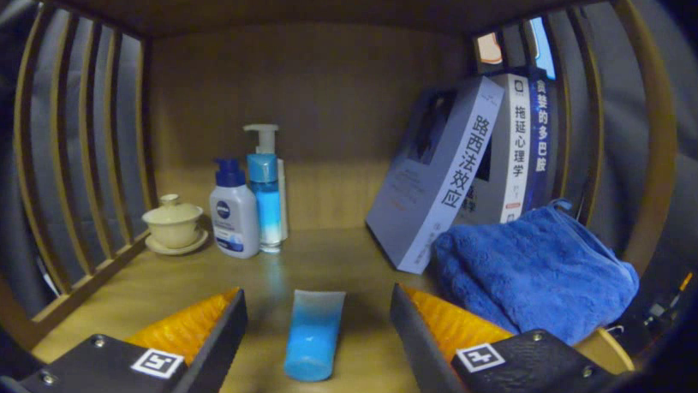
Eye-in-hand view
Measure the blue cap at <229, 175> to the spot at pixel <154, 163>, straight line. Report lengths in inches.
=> ~6.2 inches
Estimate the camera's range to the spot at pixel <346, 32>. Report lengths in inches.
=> ~13.3 inches
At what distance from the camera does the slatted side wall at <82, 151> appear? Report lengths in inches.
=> ~8.8 inches
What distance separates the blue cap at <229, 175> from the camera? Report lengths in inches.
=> ~11.3 inches
